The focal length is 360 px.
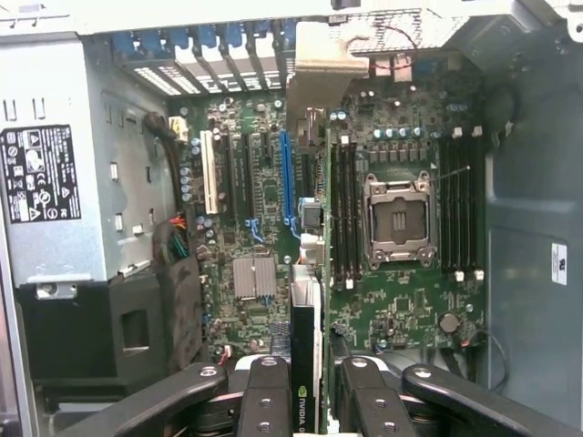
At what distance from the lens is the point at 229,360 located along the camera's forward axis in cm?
40.1

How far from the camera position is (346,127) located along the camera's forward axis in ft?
1.230

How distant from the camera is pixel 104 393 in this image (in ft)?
0.855

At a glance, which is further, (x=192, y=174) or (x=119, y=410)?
(x=192, y=174)

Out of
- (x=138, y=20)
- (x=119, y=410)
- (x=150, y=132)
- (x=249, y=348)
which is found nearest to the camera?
(x=119, y=410)

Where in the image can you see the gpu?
(304, 315)

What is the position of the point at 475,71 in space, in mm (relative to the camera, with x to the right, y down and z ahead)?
(190, -156, 365)

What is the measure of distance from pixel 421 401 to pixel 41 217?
260 millimetres

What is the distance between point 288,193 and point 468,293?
0.734 ft

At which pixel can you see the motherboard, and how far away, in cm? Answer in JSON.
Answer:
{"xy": [246, 209], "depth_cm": 38.5}

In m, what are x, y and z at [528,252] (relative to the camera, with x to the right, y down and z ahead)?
(0.207, 0.026, 0.309)

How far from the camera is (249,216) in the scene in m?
0.385

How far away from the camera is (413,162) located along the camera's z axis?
1.233 feet

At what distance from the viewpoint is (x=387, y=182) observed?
1.240 ft

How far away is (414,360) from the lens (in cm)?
40.5

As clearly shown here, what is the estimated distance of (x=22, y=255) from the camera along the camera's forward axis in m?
0.247

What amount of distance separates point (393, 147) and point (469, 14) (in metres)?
0.153

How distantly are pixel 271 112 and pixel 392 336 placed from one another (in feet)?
0.905

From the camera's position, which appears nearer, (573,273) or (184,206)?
(573,273)
